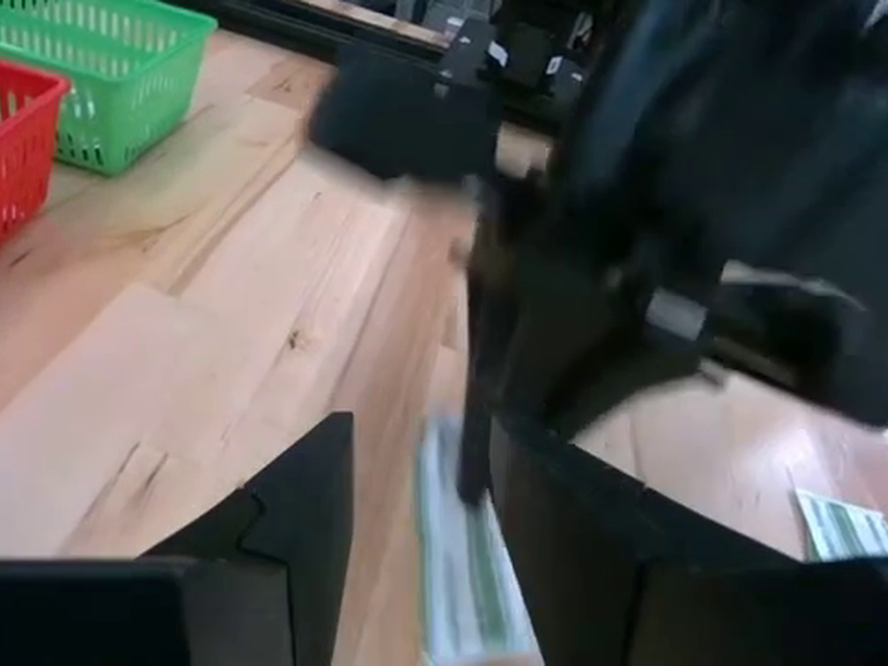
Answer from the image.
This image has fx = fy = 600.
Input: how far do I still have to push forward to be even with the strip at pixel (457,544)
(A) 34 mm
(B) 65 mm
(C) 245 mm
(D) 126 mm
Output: B
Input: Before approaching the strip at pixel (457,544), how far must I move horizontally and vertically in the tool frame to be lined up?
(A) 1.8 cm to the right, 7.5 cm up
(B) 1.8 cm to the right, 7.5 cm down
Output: B
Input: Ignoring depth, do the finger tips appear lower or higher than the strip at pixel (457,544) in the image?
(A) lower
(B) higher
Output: B
